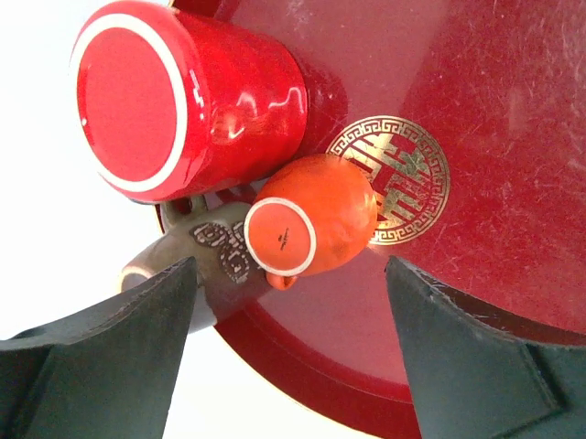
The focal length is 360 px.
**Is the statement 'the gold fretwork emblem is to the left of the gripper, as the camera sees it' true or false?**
False

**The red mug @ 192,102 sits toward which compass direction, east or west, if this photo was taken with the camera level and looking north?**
West

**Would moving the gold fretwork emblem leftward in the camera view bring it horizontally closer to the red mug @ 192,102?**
Yes

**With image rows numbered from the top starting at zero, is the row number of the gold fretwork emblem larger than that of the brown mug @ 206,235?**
No

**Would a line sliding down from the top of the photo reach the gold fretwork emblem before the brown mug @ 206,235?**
Yes

